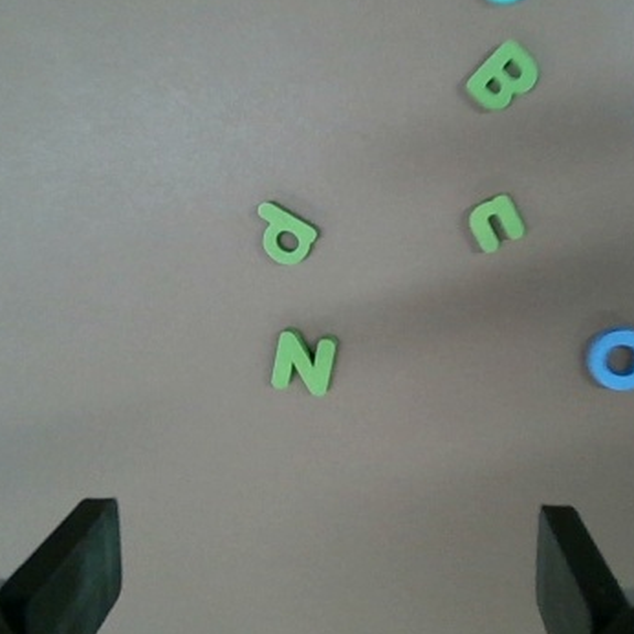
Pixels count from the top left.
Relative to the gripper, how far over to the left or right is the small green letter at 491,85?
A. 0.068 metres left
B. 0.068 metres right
B. 0.068 metres right
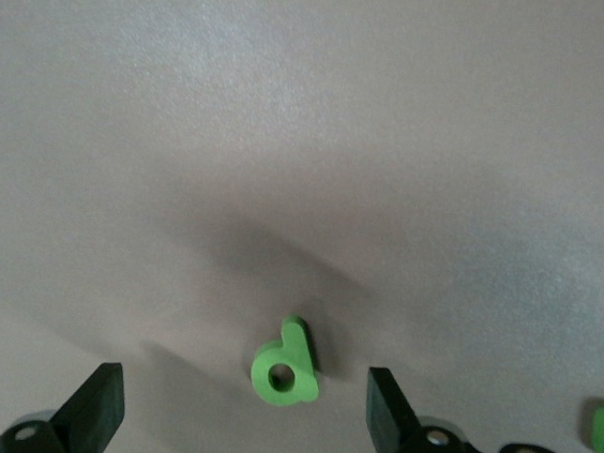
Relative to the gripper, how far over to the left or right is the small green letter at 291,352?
0.018 metres right
